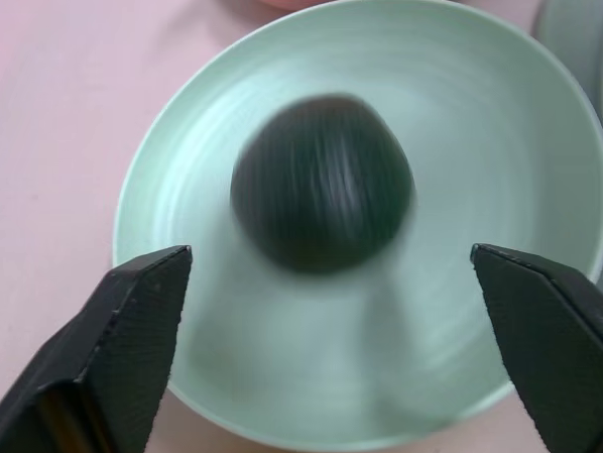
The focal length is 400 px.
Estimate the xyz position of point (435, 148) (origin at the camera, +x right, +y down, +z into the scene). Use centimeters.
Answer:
(5.4, -3.2, 16.2)

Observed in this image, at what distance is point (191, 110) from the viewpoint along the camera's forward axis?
0.691 ft

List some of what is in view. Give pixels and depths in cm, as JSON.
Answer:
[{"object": "dark green avocado", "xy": [323, 184], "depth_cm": 12.8}, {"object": "mint green plate", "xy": [499, 130], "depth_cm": 15.3}]

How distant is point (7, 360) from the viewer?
0.193 metres

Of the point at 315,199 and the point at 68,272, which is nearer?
the point at 315,199

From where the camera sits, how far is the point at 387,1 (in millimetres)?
185

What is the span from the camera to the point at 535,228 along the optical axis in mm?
134

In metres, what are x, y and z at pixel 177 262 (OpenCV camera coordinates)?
(-0.029, 0.009, 0.093)

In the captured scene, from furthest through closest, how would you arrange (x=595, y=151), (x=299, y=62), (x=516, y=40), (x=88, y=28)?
(x=88, y=28)
(x=299, y=62)
(x=516, y=40)
(x=595, y=151)

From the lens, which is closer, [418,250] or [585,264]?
[585,264]

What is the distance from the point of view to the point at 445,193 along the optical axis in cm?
15.2

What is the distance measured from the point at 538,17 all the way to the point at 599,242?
0.348 ft

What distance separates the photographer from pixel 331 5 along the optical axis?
0.620 ft

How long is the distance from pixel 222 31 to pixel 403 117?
0.132m

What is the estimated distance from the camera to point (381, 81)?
18.4 cm

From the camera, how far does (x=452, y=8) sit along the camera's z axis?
0.554ft

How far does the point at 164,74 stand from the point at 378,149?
0.163 metres

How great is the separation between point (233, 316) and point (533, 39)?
15.5 centimetres
